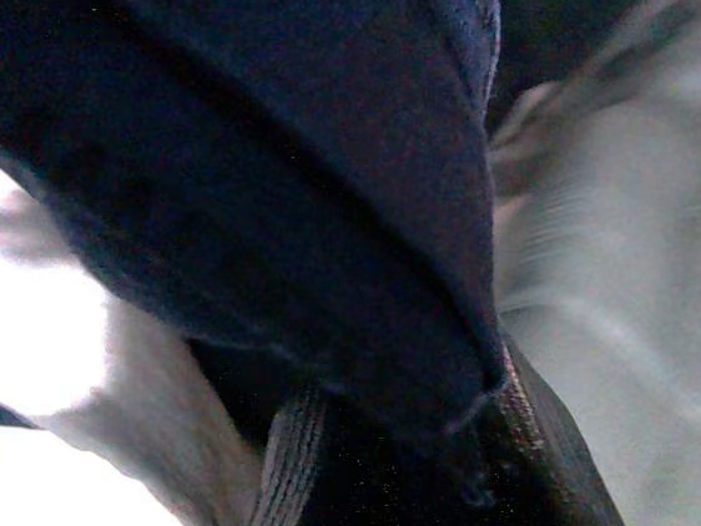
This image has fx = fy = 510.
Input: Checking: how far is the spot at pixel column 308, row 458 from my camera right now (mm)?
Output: 61 mm
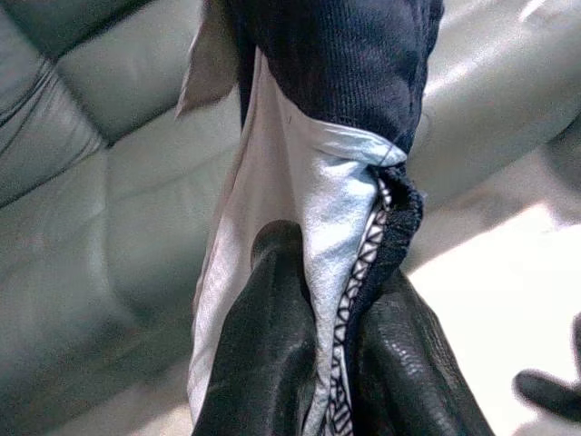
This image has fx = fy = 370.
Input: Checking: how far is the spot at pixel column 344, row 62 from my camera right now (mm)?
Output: 61 mm
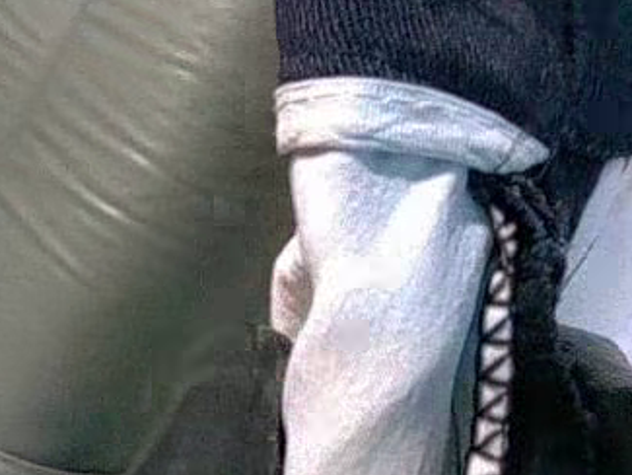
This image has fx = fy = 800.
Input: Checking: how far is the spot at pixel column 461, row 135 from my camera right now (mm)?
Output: 71 mm
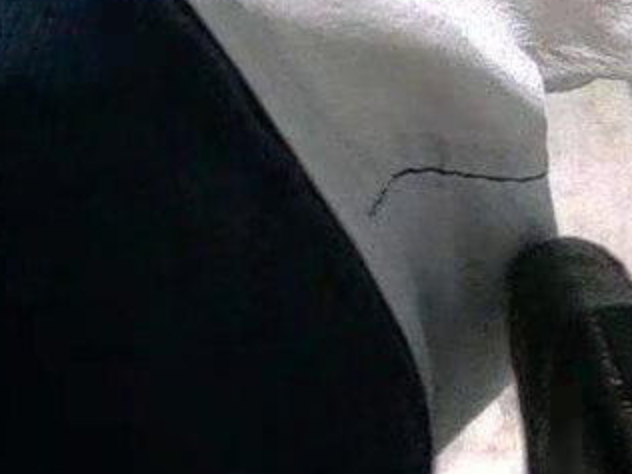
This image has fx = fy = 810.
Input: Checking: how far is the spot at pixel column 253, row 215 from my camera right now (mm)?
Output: 76 mm
